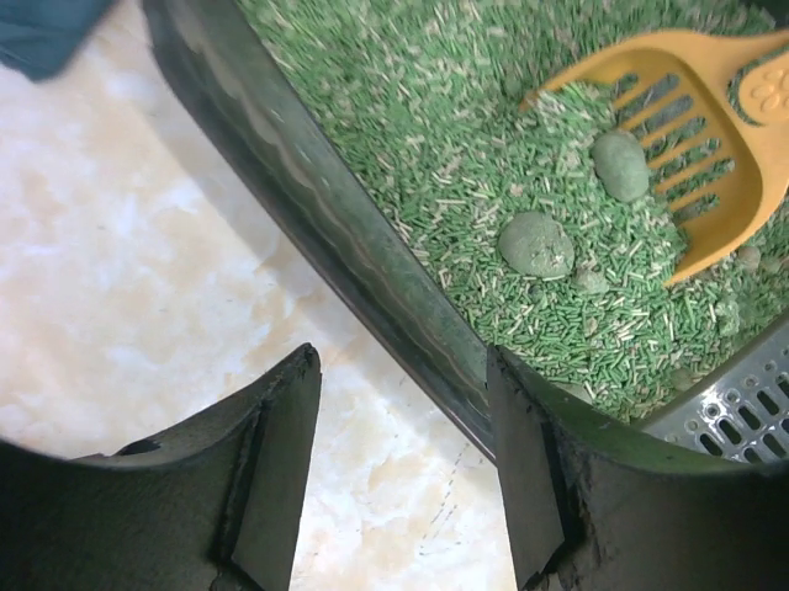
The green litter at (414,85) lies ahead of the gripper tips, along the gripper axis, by 0.128 m.
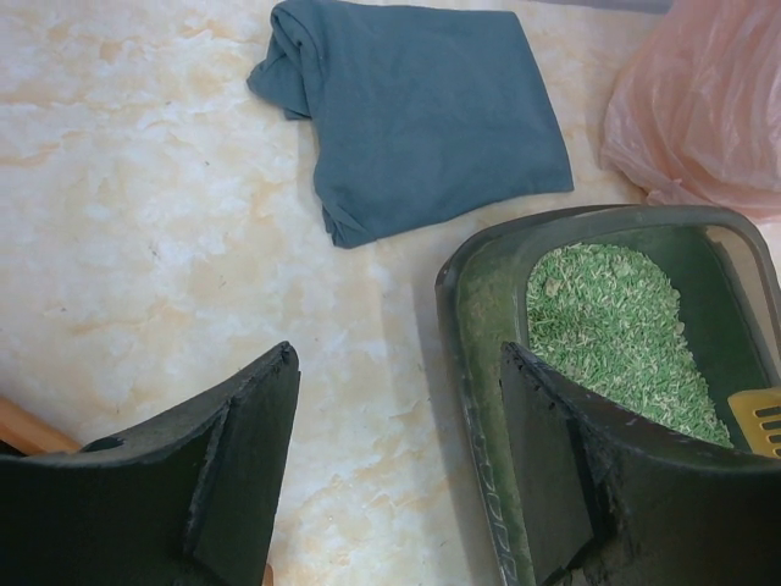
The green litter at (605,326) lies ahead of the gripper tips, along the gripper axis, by 0.154 m.
